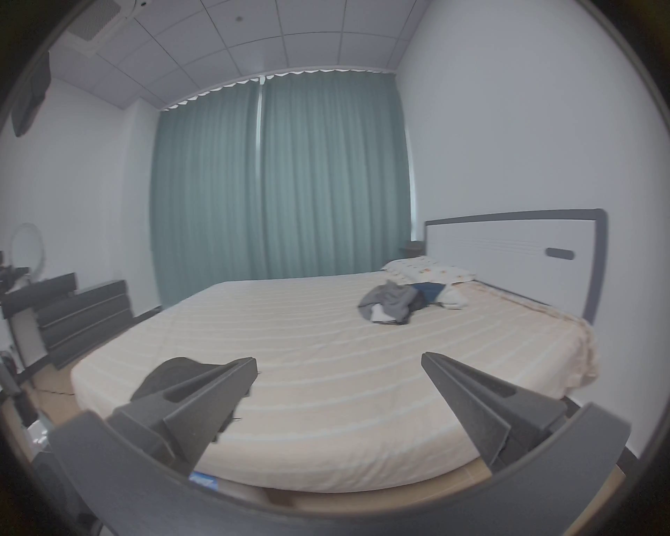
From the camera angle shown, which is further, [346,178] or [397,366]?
[346,178]

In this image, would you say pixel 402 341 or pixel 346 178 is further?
pixel 346 178

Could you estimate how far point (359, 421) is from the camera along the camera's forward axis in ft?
0.93

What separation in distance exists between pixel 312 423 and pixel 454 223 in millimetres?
1462

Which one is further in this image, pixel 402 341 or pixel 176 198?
pixel 176 198

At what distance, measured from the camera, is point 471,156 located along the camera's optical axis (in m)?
0.91

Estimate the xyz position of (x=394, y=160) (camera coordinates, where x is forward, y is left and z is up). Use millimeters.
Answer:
(1778, -663, 1199)

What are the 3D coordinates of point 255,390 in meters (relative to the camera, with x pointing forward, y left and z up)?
(0.365, 0.193, -0.294)

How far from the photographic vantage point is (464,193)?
106.0 cm

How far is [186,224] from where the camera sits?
172.8 cm

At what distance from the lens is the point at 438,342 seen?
50.9 centimetres

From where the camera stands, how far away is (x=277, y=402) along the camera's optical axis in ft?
1.10

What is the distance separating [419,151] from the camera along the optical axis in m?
1.54

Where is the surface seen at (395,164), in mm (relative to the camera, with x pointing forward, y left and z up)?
(1786, -670, 1159)

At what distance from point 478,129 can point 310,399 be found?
1.59 m

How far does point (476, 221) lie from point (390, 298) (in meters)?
0.85

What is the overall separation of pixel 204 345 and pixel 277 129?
83.62 inches

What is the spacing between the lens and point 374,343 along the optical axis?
0.56 metres

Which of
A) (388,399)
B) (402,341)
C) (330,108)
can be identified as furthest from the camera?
(330,108)

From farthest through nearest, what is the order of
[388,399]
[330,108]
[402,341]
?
[330,108], [402,341], [388,399]

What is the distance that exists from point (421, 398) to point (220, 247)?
7.115ft

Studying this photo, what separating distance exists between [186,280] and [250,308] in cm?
165.9

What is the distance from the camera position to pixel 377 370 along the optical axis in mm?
430
